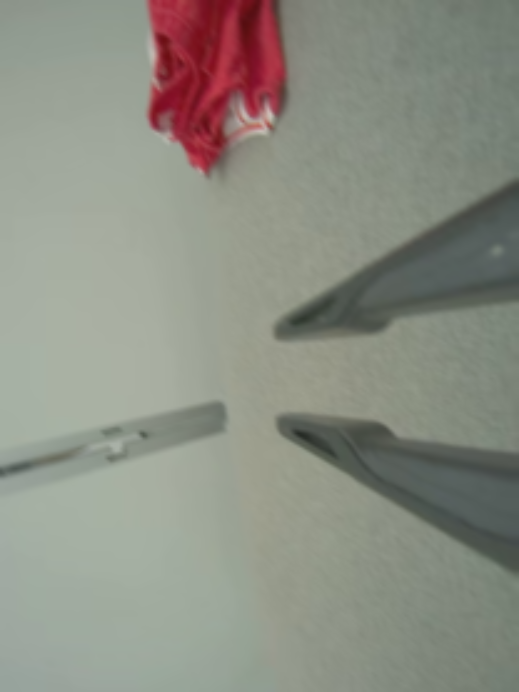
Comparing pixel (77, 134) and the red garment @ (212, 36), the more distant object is pixel (77, 134).
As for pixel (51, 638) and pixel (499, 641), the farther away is pixel (51, 638).
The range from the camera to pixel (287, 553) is 379 mm.
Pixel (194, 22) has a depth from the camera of 282 mm.
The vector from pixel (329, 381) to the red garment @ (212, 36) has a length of 280 mm.
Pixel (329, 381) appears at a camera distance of 285 mm.
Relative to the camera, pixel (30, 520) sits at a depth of 615 mm.
